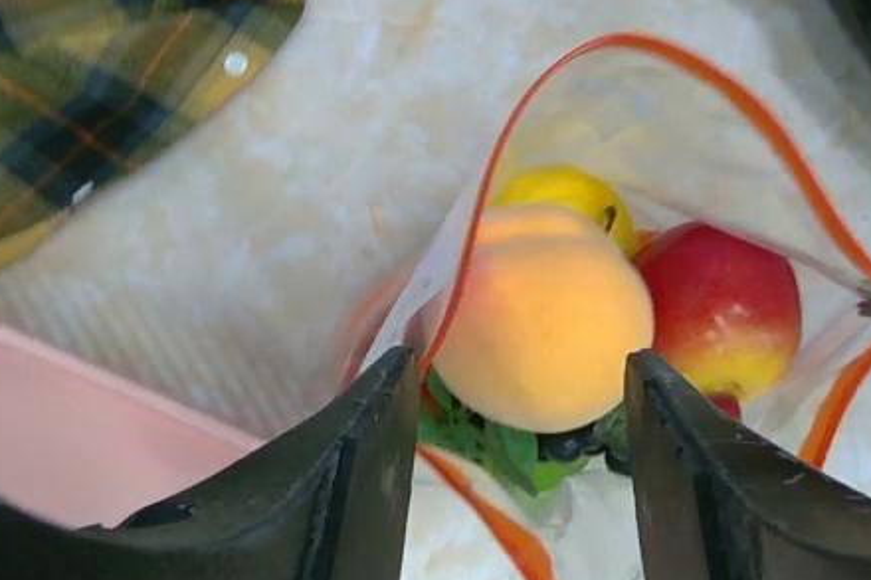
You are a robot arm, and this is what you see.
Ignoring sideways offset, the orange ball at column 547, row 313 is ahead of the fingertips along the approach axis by sixty-three millimetres.
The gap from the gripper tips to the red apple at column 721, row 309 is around one hundred fifty millimetres.
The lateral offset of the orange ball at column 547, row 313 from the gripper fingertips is seven millimetres to the right.
